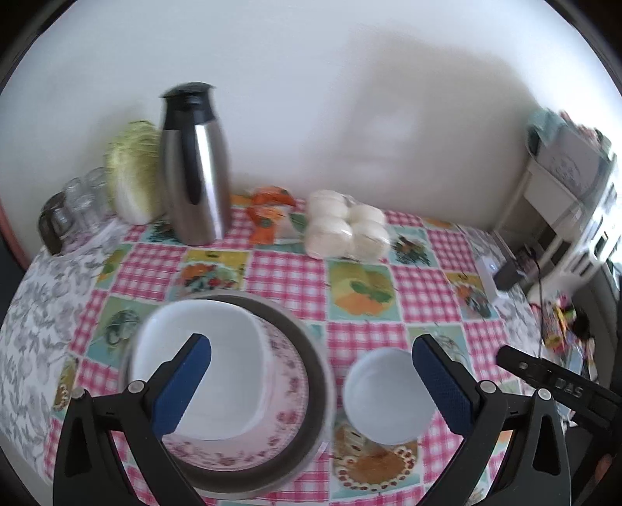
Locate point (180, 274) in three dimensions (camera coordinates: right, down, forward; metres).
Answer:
(-0.211, 0.012, 0.349)

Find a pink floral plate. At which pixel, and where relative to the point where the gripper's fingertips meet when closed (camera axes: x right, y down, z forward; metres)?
(284, 397), offset (-0.027, 0.102, 0.095)

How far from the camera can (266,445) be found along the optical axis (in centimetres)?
17.8

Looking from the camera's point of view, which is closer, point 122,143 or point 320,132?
point 122,143

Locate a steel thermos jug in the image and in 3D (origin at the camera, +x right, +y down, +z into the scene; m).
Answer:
[194,167], at (-0.144, -0.125, 0.256)

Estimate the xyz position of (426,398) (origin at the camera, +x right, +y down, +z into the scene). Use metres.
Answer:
(0.136, 0.153, 0.225)

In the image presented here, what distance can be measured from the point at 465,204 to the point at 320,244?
491mm

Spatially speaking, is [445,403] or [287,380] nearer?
[445,403]

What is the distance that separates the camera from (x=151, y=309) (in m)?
0.300

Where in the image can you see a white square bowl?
[232,372]

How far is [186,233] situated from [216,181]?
10.9 centimetres

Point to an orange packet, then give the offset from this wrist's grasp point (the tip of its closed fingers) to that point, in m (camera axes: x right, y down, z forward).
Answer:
(272, 214), offset (-0.065, -0.127, 0.277)

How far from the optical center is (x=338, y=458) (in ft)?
0.692

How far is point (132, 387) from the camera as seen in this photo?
0.061 metres

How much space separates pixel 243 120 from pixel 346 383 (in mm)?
501

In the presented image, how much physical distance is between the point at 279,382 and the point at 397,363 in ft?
0.461

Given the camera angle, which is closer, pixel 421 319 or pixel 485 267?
pixel 421 319

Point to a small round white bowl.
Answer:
(389,397)

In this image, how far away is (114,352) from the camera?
242 millimetres

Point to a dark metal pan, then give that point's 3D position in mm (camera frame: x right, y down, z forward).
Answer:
(311,350), at (2, 89, 245)

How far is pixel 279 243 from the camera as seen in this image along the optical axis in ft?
1.334

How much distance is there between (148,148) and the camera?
0.303m

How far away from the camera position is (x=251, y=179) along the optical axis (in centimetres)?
52.0
